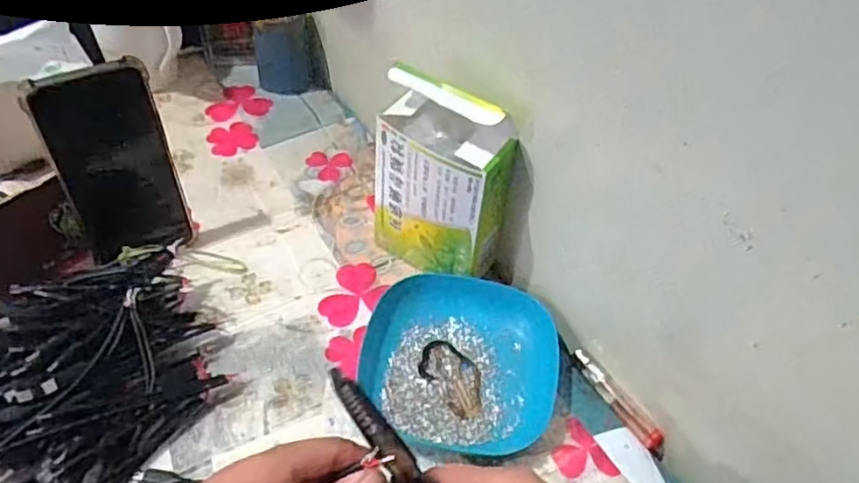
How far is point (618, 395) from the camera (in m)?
0.477
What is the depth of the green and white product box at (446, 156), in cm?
50.3
